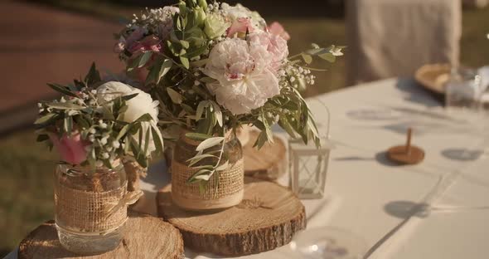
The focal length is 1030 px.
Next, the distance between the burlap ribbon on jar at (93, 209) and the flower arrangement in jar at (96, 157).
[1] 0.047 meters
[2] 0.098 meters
2
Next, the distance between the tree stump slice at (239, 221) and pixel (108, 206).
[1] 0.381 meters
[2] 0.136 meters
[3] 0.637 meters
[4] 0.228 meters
4
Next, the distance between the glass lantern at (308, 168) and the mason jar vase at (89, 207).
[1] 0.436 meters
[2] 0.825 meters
1
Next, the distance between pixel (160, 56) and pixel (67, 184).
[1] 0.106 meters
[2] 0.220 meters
2
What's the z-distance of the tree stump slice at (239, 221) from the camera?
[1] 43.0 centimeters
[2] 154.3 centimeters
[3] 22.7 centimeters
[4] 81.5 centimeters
2
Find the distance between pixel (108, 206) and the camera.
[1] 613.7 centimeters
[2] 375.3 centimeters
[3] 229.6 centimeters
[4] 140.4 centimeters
4
